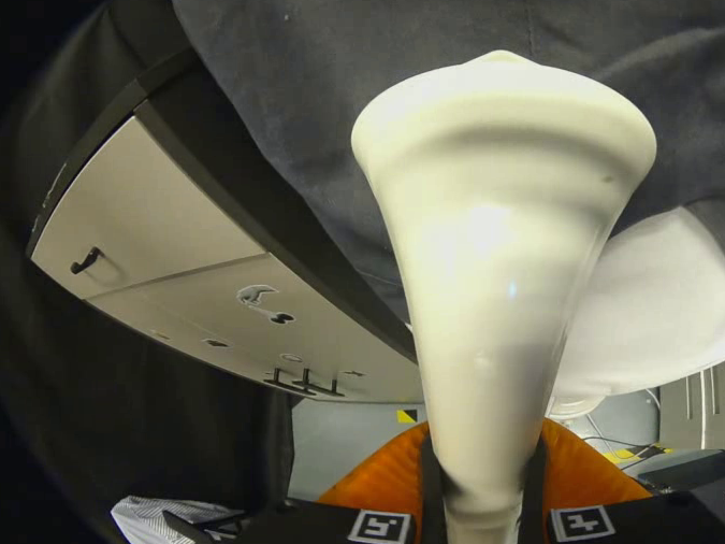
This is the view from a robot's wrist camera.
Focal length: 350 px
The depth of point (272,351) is 566 millimetres.
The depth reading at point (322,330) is 421 millimetres.
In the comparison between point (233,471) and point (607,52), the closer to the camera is point (607,52).
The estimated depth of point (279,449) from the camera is 1342 millimetres.
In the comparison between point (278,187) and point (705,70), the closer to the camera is point (705,70).
